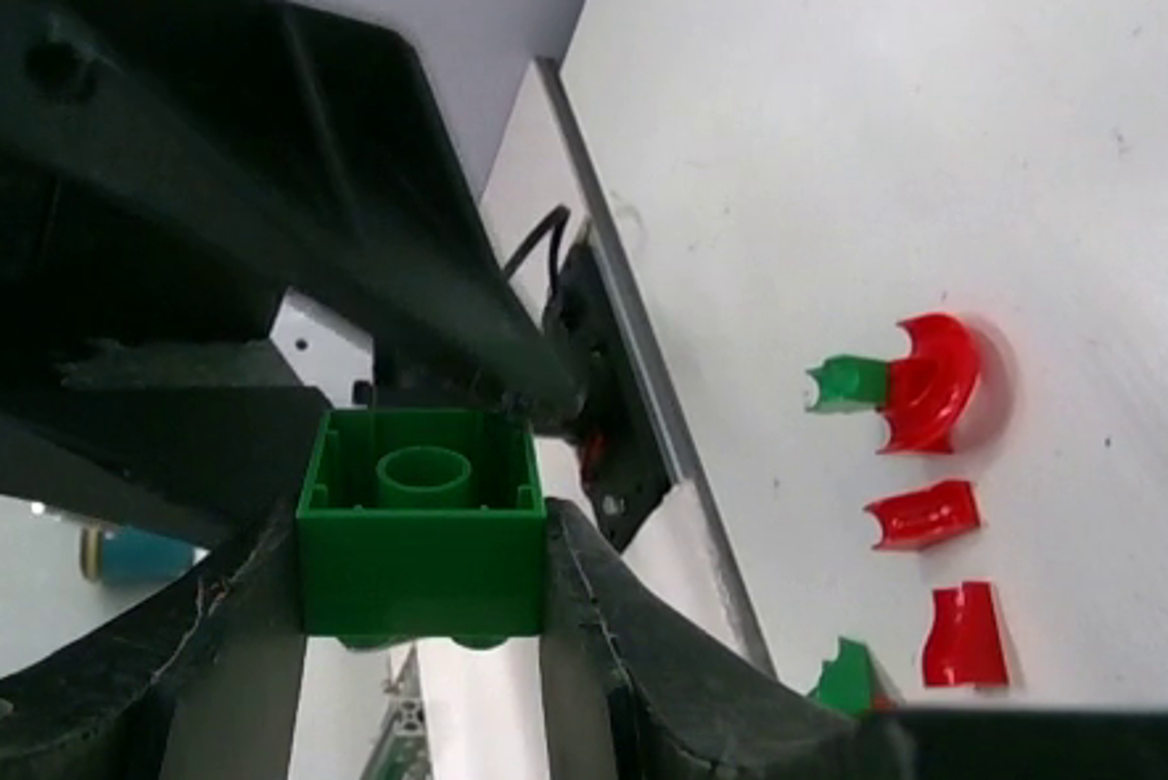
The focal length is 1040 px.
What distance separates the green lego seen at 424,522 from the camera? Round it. 13 centimetres
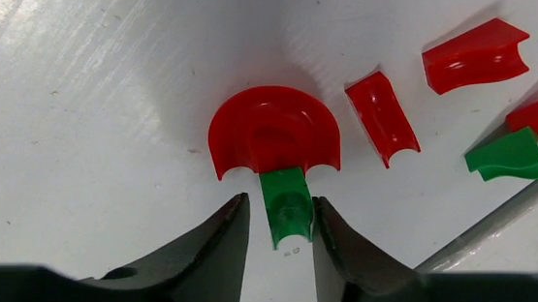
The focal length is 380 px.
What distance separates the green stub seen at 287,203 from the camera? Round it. 13 centimetres
